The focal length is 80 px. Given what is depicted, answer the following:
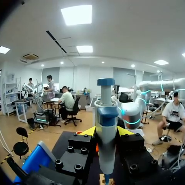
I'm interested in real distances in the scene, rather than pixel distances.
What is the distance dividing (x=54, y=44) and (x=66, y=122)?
263.5cm

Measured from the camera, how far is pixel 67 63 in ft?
14.72

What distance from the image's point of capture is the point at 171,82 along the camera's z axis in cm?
39.6

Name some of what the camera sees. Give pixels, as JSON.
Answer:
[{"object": "pipette", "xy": [106, 127]}]

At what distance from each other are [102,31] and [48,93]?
2354 mm

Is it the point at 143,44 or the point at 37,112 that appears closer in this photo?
the point at 143,44

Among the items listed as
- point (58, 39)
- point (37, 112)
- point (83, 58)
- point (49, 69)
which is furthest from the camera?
point (49, 69)

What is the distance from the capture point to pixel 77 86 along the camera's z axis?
5297 millimetres

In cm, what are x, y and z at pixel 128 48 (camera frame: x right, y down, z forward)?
(123.8, -165.6, 245.6)

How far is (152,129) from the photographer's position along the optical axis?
5.998 ft

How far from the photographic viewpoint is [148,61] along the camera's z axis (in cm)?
327.5

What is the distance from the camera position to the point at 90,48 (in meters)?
2.74

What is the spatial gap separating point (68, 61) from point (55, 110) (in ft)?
9.09

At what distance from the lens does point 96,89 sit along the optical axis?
5.39 metres

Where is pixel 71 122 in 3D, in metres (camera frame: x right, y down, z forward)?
(-0.710, 0.985, 2.535)

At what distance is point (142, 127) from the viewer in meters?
2.01

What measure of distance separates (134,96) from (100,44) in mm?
2081
